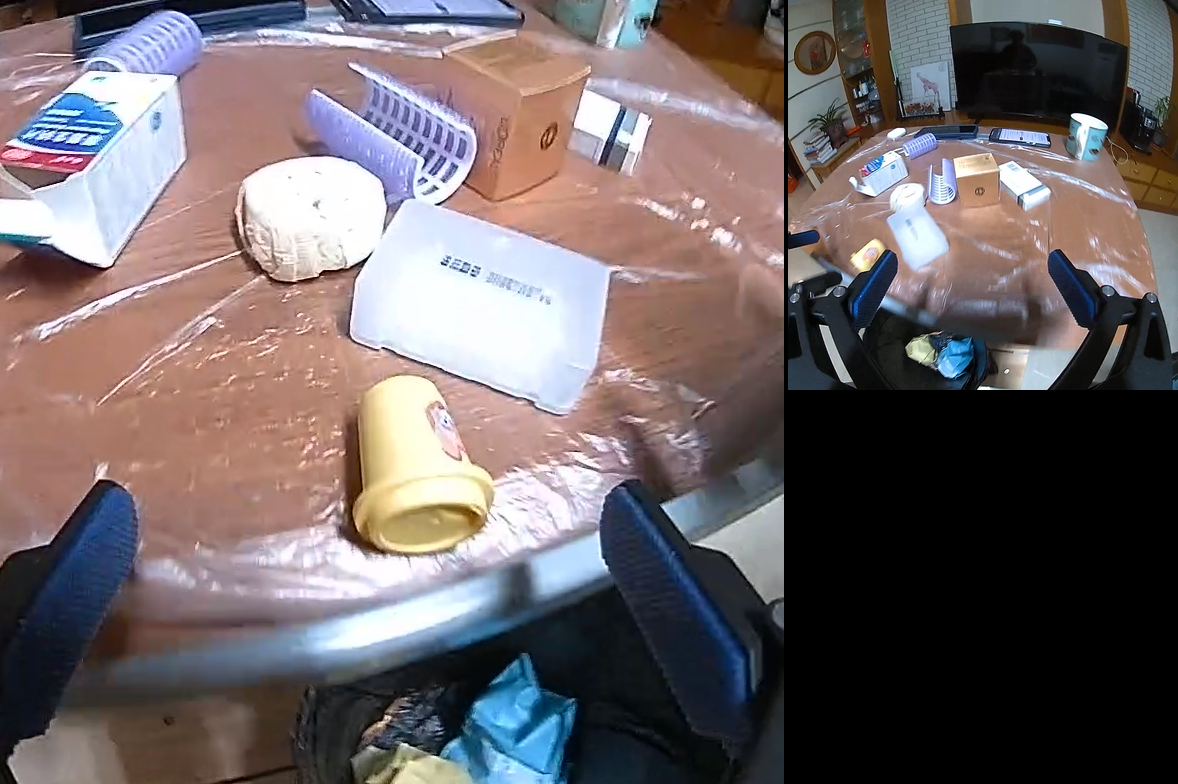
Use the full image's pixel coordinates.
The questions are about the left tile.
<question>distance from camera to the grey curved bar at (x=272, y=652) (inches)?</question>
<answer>4.8 in.</answer>
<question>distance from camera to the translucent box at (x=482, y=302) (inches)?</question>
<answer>7.5 in.</answer>
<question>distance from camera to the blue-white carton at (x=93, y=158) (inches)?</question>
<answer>7.6 in.</answer>
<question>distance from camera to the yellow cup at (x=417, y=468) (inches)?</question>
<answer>5.6 in.</answer>
